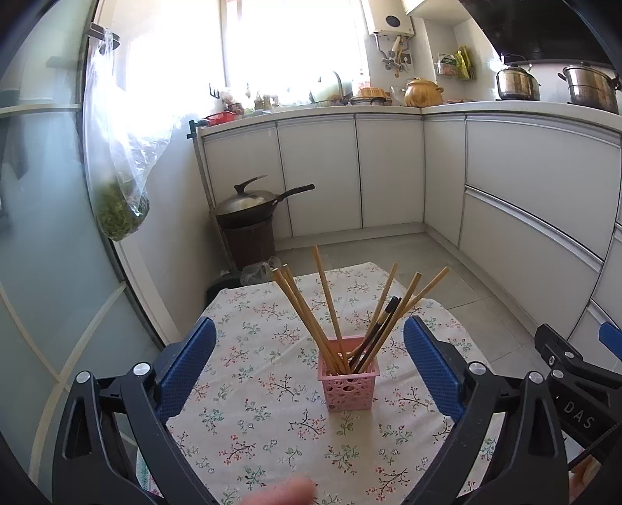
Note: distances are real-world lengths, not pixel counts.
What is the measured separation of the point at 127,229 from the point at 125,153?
114 millimetres

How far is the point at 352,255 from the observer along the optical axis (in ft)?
4.204

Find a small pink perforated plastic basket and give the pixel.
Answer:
(347, 374)

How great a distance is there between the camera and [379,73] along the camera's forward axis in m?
1.370

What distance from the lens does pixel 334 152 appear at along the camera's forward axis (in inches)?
45.42

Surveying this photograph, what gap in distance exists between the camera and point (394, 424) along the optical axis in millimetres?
270

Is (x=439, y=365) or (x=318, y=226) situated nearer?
(x=439, y=365)

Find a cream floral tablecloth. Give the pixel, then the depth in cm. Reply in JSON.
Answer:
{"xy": [272, 408], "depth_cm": 32.3}

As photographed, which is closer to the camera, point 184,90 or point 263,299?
point 263,299

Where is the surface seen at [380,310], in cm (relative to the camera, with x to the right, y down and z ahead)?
(9.6, 7.8, 31.9)

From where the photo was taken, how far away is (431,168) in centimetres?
114.0

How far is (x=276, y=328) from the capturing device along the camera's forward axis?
48.3 centimetres

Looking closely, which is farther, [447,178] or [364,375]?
[447,178]

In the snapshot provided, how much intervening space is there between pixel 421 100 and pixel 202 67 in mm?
1254

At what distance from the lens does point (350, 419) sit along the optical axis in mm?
292

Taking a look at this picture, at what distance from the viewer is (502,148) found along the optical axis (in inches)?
22.98

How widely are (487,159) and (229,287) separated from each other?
47.00 inches

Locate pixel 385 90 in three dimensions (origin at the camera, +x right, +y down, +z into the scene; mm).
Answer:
(544, -1200, 1402)

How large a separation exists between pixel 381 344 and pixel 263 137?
44.30 inches
